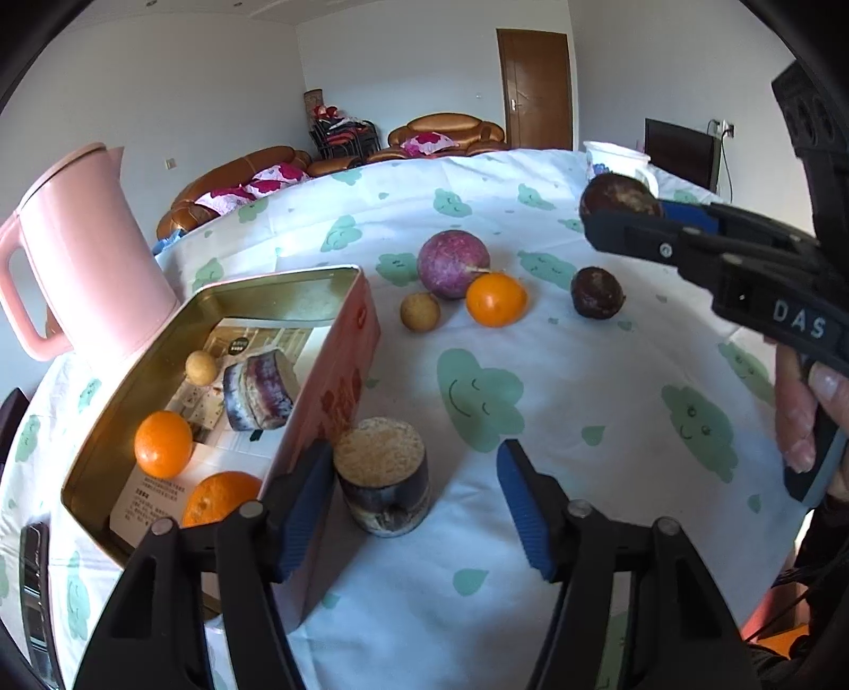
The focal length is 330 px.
To crop the small tan round fruit at pixel (419, 310) out of this picture while leaving the small dark round fruit at pixel (597, 293) in, which edge, left or right, should the crop come from?
left
Which direction, right or left as seen in the image, should the purple round fruit at pixel (452, 257) be nudged to get it farther from the small dark round fruit at pixel (597, 293)?
left
